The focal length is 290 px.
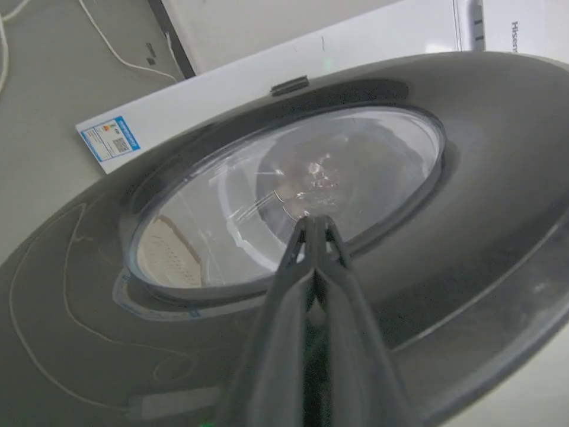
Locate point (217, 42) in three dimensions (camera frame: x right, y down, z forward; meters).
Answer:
(-0.219, -0.574, 1.007)

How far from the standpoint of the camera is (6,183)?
0.508 metres

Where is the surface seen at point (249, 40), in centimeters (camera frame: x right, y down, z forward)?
(-11.3, -57.7, 98.8)

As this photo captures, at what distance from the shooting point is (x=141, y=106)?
69.9 centimetres

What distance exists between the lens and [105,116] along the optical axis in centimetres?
71.4

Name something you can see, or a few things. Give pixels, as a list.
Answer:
- door [504, 178]
- clear window [226, 196]

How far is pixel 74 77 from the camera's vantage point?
2.202 feet

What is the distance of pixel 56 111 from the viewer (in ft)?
2.020

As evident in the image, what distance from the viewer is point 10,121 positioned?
1.764 feet

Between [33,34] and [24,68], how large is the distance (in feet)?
0.294

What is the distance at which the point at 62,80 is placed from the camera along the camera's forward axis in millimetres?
643

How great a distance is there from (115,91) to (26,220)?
395mm

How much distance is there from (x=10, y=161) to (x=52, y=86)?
0.190 m

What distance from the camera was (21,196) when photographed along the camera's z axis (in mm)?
523
